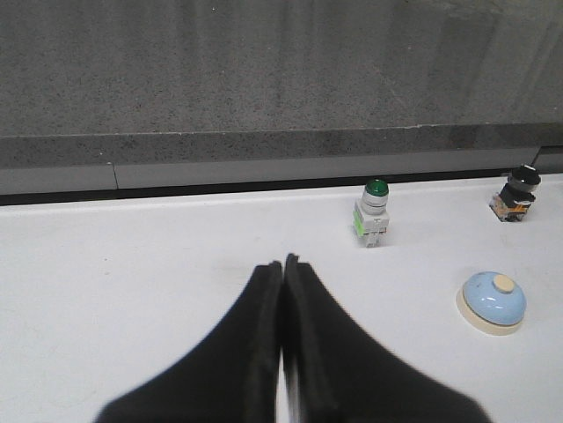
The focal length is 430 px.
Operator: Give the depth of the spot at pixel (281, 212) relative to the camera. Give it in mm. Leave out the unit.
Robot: 541
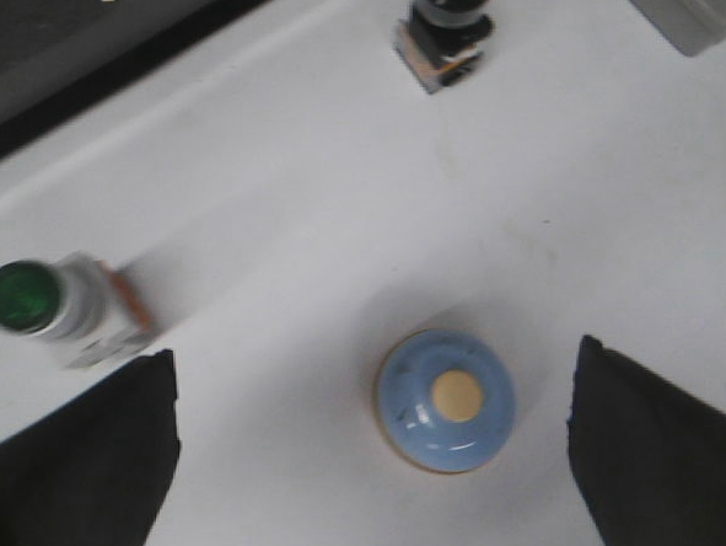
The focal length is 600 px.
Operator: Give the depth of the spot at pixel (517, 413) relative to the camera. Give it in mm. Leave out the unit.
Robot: 271
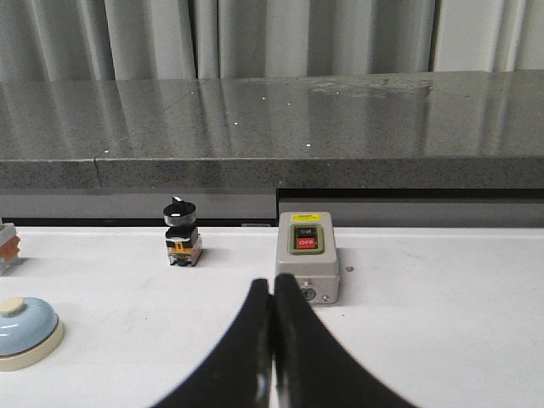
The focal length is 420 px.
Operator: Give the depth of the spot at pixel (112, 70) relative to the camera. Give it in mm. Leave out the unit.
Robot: 1127
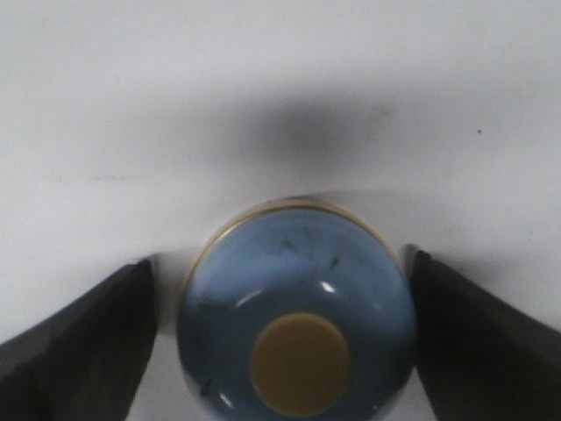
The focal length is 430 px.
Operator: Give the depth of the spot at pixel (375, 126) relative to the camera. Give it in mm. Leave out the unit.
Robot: 129
